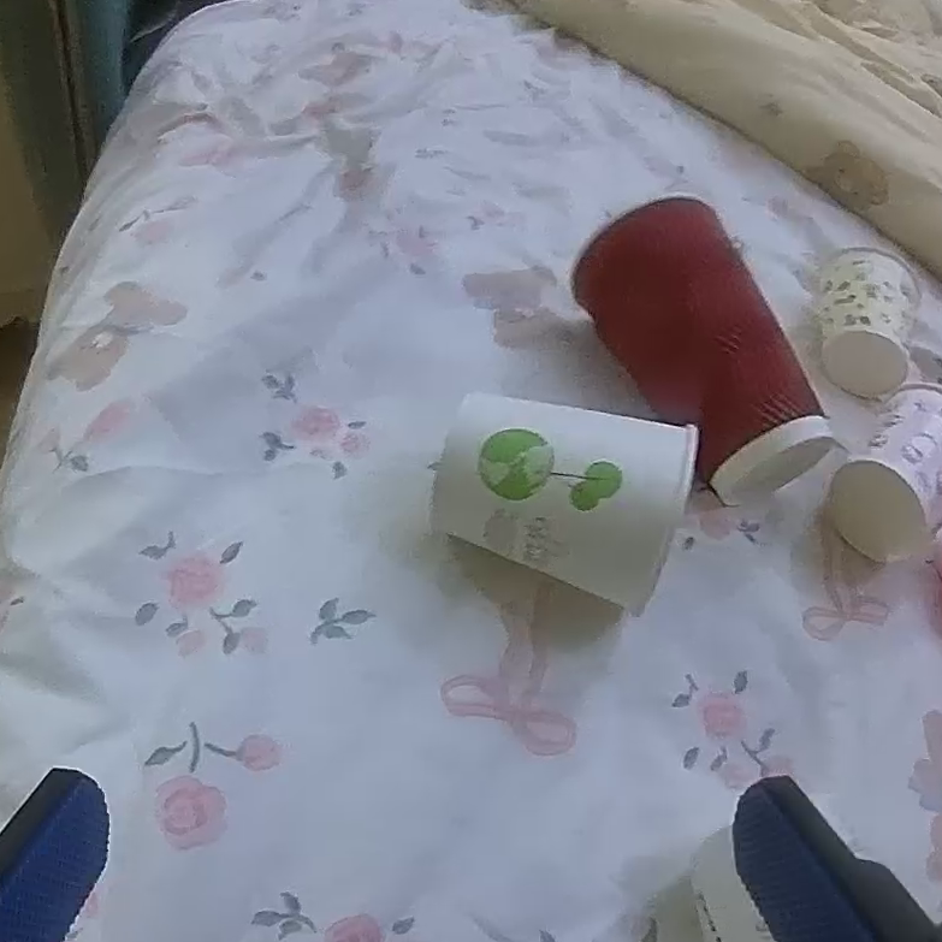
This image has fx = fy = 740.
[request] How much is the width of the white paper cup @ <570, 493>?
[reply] In reality, the white paper cup @ <570, 493> is 57 millimeters wide.
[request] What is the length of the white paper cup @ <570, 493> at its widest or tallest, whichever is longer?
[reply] The estimated length of the white paper cup @ <570, 493> is 81 millimeters.
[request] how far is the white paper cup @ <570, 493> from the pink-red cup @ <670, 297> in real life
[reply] In the real scene, the pink-red cup @ <670, 297> and the white paper cup @ <570, 493> are separated by 125 millimeters, point to point.
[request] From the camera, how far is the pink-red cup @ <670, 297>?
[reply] The pink-red cup @ <670, 297> is at a depth of 292 millimeters.
